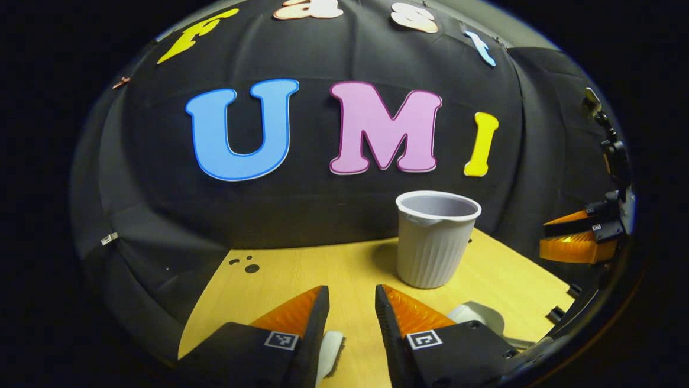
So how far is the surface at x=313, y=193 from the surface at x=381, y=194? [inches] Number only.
6.4
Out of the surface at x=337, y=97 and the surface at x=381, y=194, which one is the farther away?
surface at x=381, y=194
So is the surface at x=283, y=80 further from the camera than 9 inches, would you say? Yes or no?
Yes.
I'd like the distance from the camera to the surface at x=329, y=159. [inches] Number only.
15.5
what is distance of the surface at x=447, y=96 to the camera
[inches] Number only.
14.9
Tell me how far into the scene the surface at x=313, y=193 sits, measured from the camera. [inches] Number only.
16.5
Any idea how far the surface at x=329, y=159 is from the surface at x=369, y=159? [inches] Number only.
3.4
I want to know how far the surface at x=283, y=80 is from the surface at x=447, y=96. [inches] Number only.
15.6
